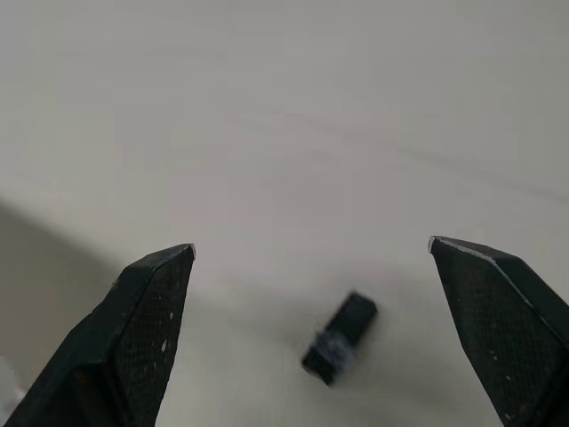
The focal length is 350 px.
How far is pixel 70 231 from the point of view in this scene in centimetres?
18.2

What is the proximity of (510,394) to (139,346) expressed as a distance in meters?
0.073

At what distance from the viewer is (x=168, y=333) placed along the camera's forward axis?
3.18 inches

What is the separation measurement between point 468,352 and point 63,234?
18.8 cm

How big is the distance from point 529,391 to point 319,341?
0.081 meters

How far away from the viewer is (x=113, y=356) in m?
0.057

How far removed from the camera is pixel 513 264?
72mm

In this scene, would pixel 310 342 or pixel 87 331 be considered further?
pixel 310 342

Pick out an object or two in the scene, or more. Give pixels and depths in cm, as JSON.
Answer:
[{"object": "small dark block", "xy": [338, 348], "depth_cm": 13.4}]

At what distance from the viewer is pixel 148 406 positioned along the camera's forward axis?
69mm

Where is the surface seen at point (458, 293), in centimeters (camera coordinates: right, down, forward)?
(4.5, 2.0, 8.8)

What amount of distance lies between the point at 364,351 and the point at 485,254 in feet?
0.268

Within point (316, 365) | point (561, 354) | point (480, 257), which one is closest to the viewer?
point (561, 354)

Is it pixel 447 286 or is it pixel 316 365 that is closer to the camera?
pixel 447 286

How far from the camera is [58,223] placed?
18.5cm

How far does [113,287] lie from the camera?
6.8cm

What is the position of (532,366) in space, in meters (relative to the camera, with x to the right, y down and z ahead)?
(0.046, 0.027, 0.062)

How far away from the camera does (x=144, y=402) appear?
6.7 centimetres
